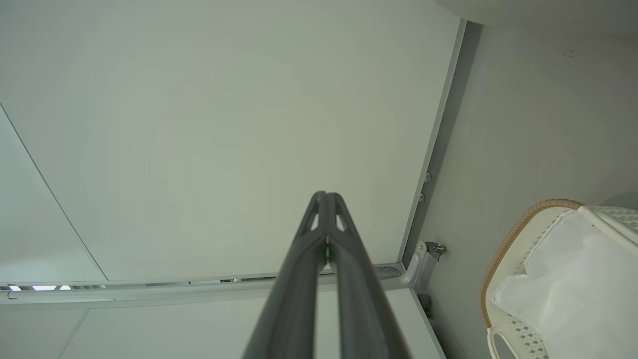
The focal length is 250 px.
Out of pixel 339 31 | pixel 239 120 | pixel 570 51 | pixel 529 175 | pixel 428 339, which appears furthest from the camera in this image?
pixel 428 339

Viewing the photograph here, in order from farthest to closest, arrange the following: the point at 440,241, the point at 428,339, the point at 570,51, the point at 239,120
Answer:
the point at 440,241
the point at 428,339
the point at 239,120
the point at 570,51

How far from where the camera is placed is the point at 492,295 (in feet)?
1.431

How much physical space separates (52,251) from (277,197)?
2.536ft

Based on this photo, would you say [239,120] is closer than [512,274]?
No

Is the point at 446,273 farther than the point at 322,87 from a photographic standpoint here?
Yes

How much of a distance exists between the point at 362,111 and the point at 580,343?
610mm

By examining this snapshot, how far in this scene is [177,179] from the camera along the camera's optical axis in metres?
0.716

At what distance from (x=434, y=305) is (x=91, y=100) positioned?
120.5cm

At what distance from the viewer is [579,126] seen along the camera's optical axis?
401 millimetres

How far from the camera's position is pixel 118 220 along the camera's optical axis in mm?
768

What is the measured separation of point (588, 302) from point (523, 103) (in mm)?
384

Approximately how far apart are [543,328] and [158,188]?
948mm

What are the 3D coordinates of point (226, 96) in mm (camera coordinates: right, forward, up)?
(-237, 621, 207)

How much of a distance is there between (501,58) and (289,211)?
27.75 inches

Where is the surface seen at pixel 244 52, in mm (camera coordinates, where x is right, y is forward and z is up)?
(-175, 575, 299)

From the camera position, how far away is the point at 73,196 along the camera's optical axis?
0.703 metres

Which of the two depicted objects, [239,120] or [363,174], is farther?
[363,174]

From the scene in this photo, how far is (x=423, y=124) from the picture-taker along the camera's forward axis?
70.4 centimetres

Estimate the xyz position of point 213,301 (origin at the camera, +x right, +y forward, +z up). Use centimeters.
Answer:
(-35.9, 82.5, -42.1)

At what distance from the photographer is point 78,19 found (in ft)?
1.638

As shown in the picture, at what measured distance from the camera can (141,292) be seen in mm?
828

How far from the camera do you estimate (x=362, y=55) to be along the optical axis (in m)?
0.600
